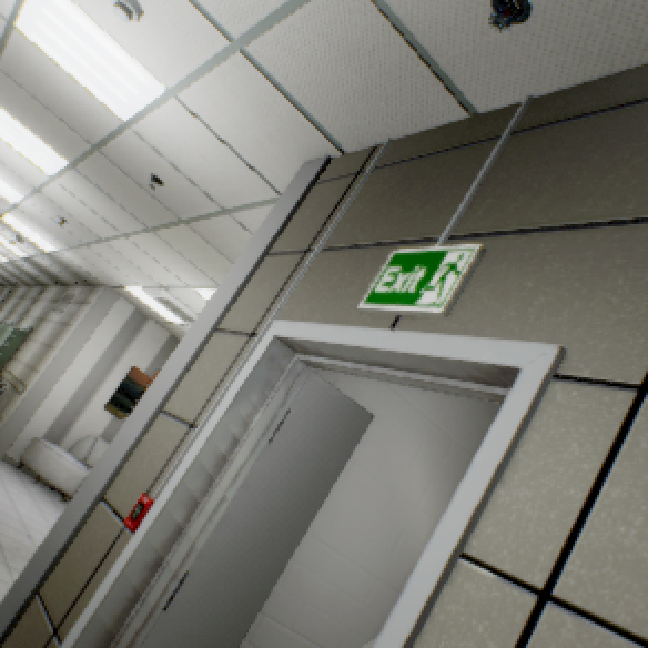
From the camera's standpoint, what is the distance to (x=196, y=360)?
3.61 meters

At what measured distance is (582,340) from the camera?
1.81 m

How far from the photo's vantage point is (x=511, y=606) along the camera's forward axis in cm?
150

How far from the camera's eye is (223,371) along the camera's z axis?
3.28 metres

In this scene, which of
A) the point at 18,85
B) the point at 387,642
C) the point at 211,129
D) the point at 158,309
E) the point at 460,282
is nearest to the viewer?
the point at 387,642

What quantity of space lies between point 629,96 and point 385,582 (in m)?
3.18

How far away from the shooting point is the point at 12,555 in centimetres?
622

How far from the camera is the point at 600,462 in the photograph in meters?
1.56

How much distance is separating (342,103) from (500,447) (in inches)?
88.4

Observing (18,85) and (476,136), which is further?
(18,85)

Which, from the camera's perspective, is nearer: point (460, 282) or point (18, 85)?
point (460, 282)

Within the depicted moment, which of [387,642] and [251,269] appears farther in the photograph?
[251,269]

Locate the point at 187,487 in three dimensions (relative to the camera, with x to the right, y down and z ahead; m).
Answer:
(-0.55, 0.66, 2.84)

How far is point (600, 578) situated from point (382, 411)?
116 inches

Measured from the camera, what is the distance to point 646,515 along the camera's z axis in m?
1.41

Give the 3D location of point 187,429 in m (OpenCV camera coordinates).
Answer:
(-0.62, 0.48, 3.18)

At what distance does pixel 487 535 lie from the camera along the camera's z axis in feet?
5.41

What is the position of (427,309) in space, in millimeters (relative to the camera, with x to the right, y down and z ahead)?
(331, -47, 2330)

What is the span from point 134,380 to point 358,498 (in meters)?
8.82

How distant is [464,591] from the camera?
1.60 meters

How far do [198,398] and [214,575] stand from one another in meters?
0.80

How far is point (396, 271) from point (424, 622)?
1.34 metres

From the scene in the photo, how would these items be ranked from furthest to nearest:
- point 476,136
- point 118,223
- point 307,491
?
point 118,223 → point 307,491 → point 476,136
